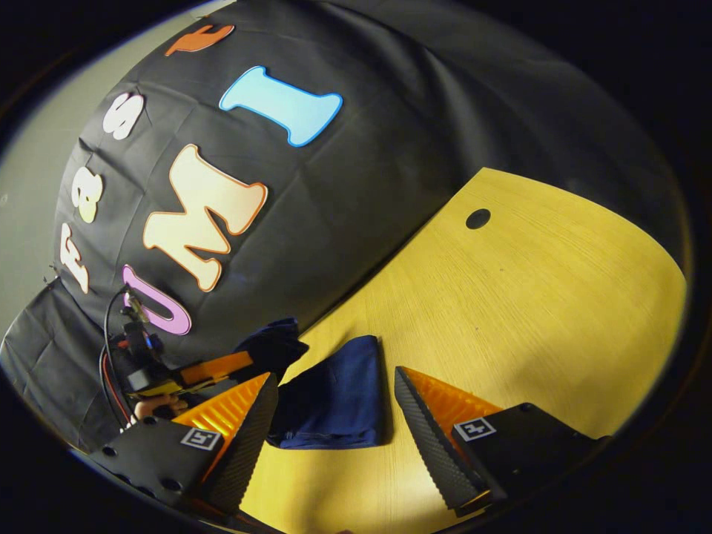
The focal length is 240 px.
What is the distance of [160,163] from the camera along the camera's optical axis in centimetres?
41.8

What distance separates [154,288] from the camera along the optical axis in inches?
22.38

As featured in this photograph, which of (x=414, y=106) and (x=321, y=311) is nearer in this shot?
(x=414, y=106)

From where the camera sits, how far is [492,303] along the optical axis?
11.41 inches

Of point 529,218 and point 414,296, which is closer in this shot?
point 529,218

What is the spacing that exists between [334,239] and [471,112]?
51.9 cm

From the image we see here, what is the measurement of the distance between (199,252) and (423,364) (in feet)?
1.965

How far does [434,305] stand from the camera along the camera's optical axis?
14.96 inches

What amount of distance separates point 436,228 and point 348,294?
312 millimetres

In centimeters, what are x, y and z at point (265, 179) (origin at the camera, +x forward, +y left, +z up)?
(46.5, 19.3, 22.2)

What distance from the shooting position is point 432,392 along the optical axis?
0.106m

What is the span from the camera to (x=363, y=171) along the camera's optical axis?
0.473 meters

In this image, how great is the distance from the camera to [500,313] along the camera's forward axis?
0.270 m

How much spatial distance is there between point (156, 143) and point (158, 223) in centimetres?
27.4

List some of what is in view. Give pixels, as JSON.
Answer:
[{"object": "folded jeans", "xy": [340, 404]}]

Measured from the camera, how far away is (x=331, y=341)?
0.549m

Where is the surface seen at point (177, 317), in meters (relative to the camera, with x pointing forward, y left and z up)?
(0.624, 0.600, -0.194)
